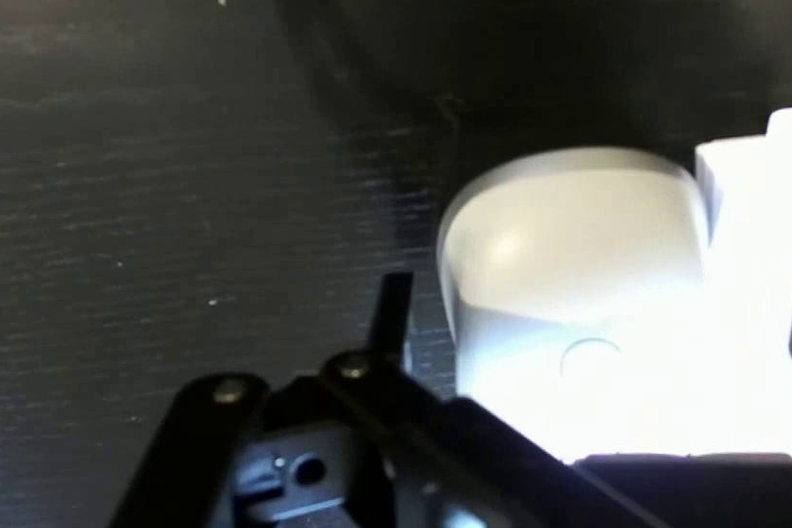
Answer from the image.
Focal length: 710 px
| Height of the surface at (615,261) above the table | 29 mm. |
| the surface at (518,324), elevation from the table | 34 mm. |
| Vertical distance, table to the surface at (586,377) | 38 mm. |
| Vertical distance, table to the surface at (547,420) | 39 mm. |
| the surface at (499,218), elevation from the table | 21 mm. |
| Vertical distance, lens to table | 157 mm. |
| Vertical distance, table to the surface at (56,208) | 0 mm. |
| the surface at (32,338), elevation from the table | 0 mm. |
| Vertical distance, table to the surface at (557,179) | 17 mm. |
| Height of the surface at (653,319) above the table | 34 mm. |
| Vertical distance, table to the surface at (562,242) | 26 mm. |
